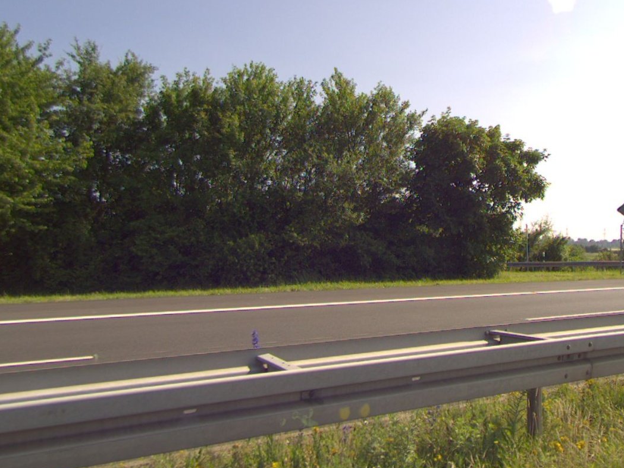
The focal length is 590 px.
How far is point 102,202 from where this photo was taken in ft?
85.7

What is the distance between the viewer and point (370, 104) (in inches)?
843

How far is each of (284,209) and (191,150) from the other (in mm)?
4782

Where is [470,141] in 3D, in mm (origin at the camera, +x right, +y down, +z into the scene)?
(6218, -3498, 22542)

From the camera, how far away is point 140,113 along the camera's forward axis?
27164 millimetres

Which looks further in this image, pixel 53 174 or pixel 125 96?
pixel 125 96

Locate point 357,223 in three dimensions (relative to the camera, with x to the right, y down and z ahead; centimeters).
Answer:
(191, -42, 2394)

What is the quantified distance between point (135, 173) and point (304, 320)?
17260mm

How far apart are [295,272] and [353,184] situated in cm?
397

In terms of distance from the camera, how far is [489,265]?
2332 centimetres

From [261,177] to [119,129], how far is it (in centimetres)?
610

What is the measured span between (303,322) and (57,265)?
16.1 metres

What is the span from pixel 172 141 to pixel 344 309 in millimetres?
14220

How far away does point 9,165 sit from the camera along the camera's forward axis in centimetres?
2131

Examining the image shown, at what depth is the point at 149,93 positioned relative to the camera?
80.9 ft

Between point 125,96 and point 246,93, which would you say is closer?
point 246,93

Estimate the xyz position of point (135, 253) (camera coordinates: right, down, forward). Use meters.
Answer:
(-6.96, 0.75, 23.90)

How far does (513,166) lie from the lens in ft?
72.0

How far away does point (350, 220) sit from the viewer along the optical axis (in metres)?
20.3

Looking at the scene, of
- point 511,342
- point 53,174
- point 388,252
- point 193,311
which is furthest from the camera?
point 53,174

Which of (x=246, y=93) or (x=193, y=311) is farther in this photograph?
(x=246, y=93)

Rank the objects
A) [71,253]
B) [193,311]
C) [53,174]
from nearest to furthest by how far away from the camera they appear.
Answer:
1. [193,311]
2. [53,174]
3. [71,253]

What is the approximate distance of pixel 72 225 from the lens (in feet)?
76.7
